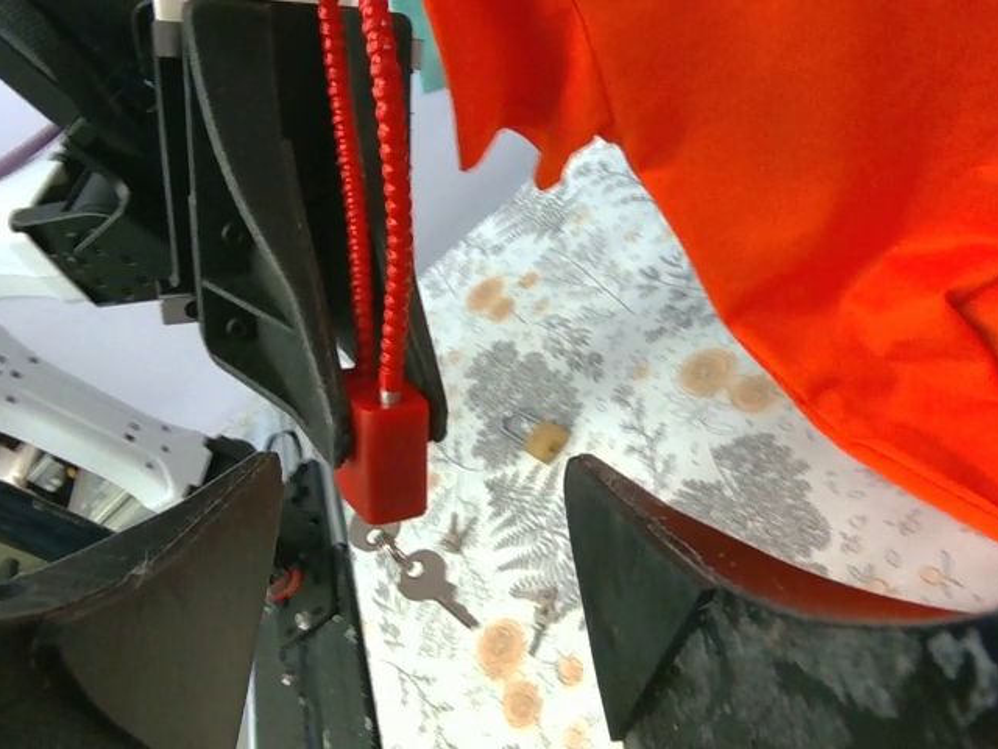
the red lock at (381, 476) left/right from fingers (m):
0.01 to the left
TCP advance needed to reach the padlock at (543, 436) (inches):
9
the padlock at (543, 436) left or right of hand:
right
